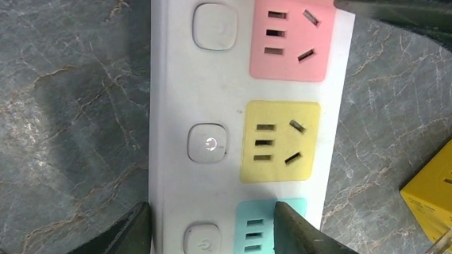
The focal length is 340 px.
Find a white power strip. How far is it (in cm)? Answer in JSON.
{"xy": [205, 87], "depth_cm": 12.4}
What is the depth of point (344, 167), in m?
0.195
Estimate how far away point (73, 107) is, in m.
0.140
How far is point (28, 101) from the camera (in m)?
0.134
